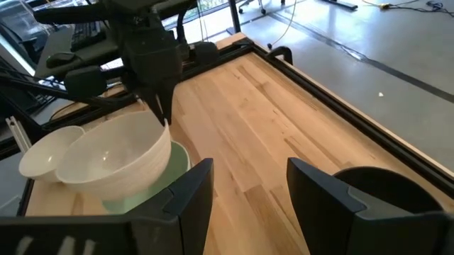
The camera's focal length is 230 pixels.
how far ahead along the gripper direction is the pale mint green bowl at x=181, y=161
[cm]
around 26.8 centimetres

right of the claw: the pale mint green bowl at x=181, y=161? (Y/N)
N

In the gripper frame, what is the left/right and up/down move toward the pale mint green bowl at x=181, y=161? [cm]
9.9 centimetres to the left and 14.5 centimetres down

